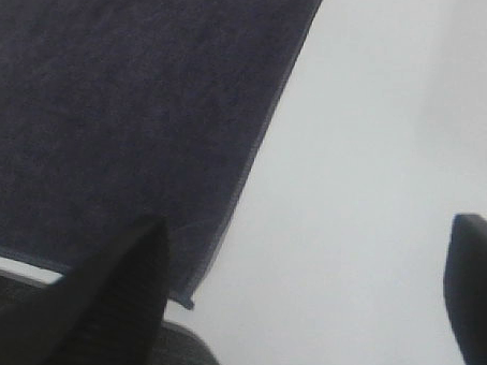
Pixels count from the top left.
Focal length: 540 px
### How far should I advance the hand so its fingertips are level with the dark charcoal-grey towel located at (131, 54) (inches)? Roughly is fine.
14 inches.

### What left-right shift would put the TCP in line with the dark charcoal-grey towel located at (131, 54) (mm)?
Left: 148 millimeters.

